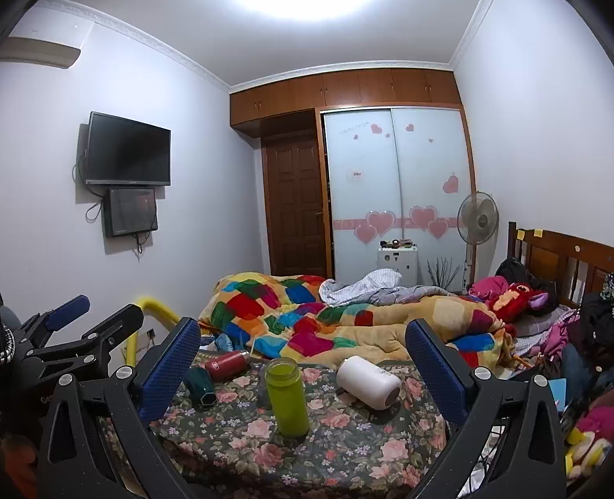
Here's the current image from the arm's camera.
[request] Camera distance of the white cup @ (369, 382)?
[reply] Estimated at 432 millimetres.
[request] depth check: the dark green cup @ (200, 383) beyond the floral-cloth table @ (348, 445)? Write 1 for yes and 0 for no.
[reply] 1
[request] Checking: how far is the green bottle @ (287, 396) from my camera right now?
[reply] It's 353 millimetres away.
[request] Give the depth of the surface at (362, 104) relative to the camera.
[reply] Around 2093 millimetres.
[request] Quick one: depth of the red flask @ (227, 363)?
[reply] Looks like 576 millimetres.
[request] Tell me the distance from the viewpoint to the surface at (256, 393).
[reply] That's 516 millimetres.
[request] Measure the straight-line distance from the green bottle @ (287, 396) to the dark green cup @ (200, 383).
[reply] The distance is about 259 millimetres.
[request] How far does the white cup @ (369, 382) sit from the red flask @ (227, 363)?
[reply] Roughly 370 millimetres.
